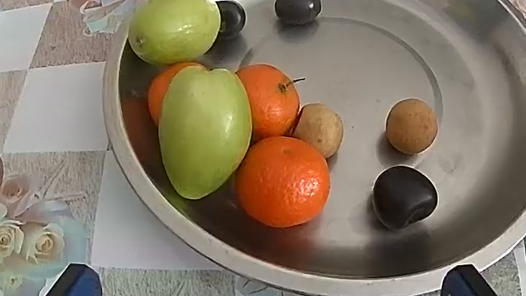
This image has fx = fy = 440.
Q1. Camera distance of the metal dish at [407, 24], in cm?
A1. 25.5

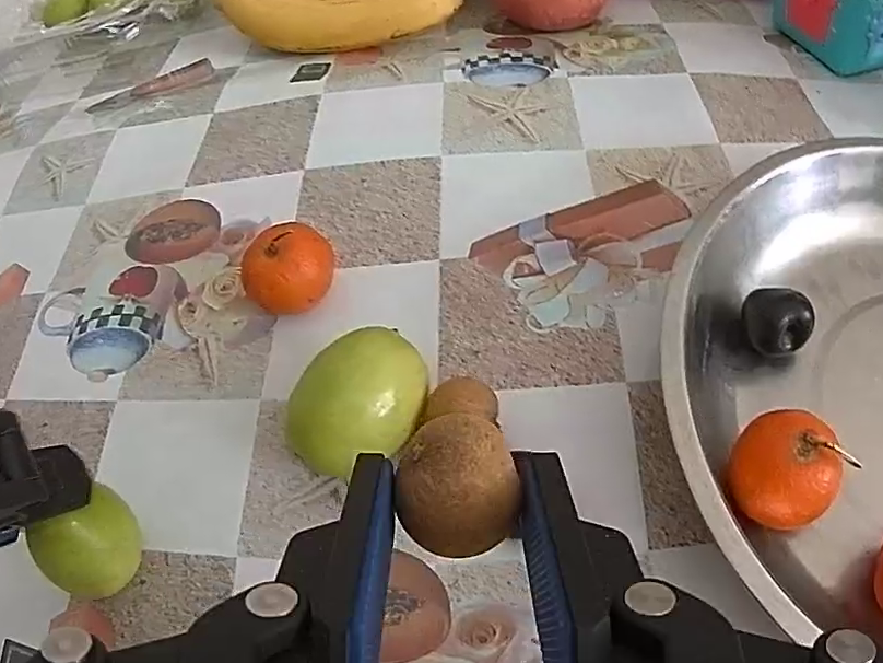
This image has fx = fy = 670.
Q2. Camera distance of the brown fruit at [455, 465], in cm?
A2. 11.0

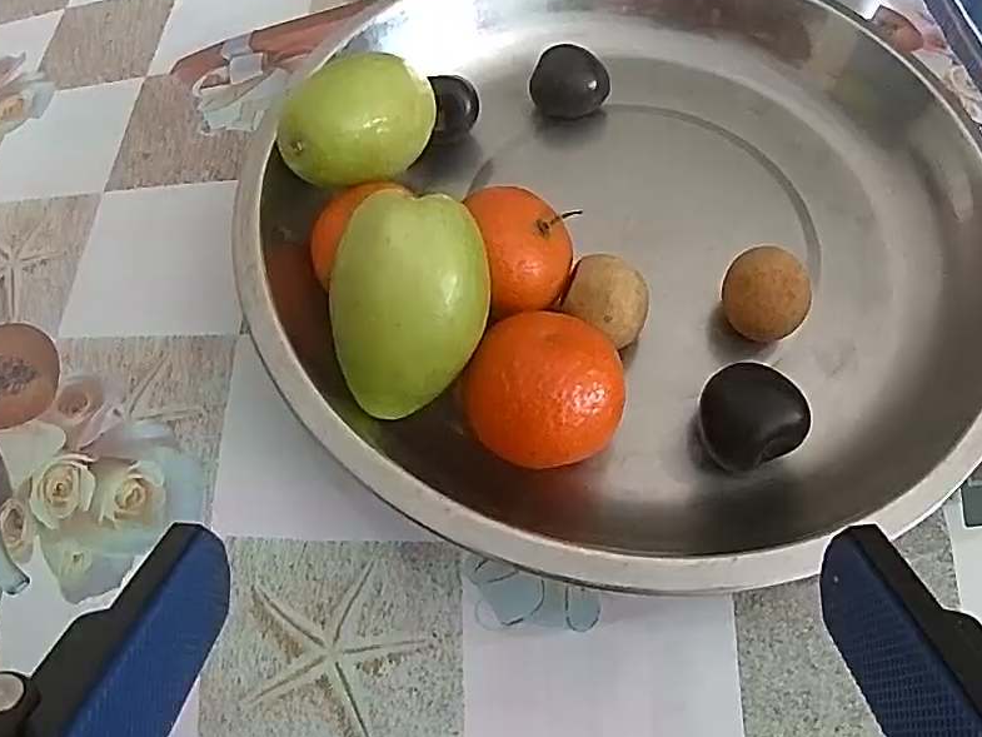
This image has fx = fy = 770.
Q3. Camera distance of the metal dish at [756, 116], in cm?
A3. 25.9

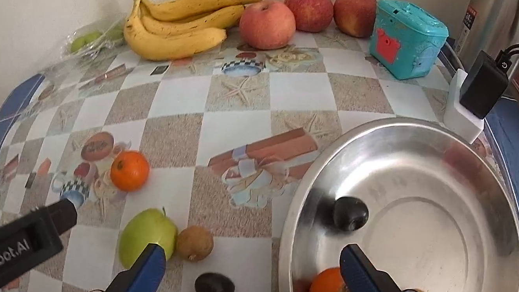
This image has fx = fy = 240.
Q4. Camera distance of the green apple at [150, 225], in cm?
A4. 14.8

